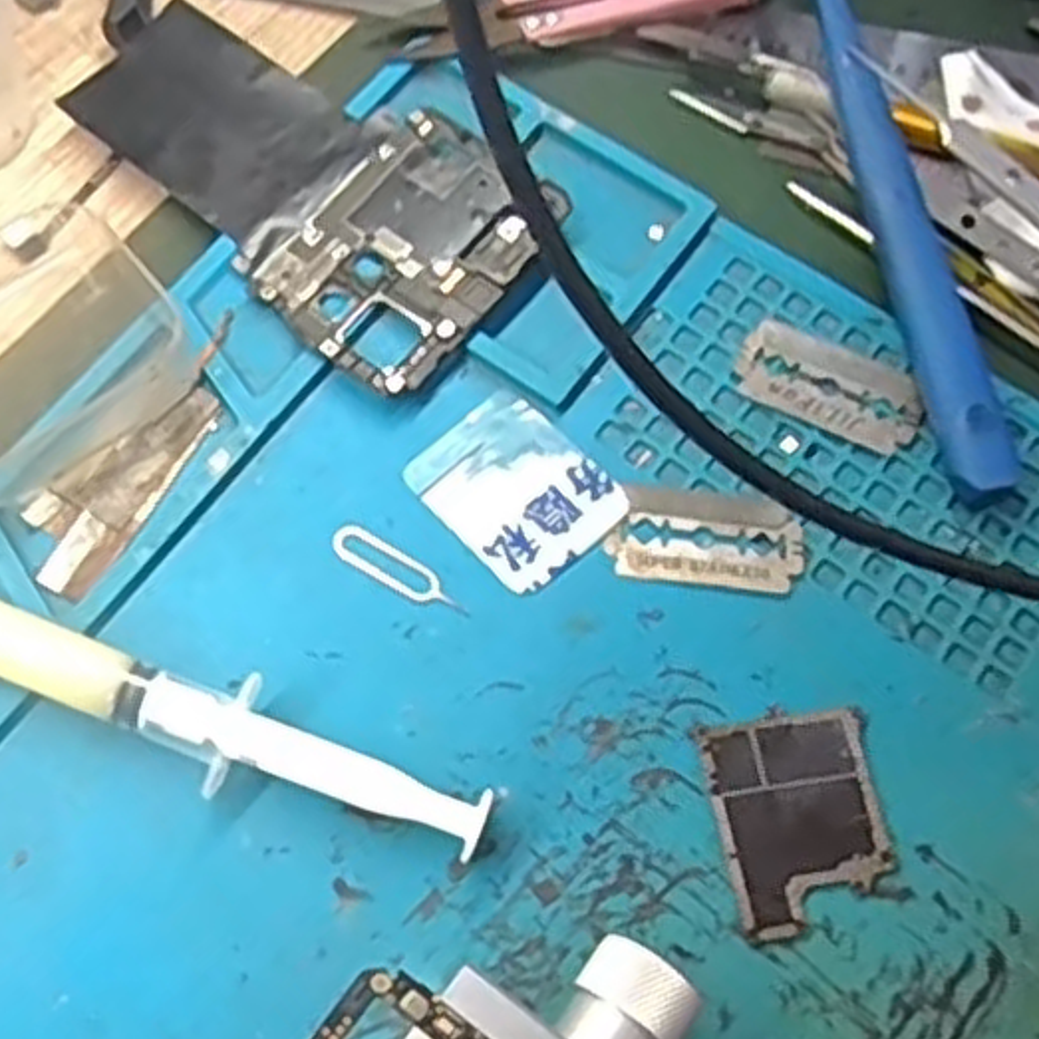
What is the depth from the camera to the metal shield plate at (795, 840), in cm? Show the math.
Edge pixels: (738, 724), (792, 939)
True size across the line of sight ≈ 4.4 cm
Apparent size = √((792 − 738)² + (939 − 724)²) = 222 px
Focal length ≈ 1220 px
Depth = focal length × true size / apparent size = 1220 × 4.4 / 222 = 24.2 cm
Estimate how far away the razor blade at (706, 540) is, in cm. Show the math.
Edge pixels: (608, 537), (806, 561)
True size across the line of sight ≈ 4.3 cm
Apparent size = √((806 − 608)² + (561 − 537)²) = 199 px
Depth = focal length × true size / apparent size = 1220 × 4.3 / 199 = 26.4 cm
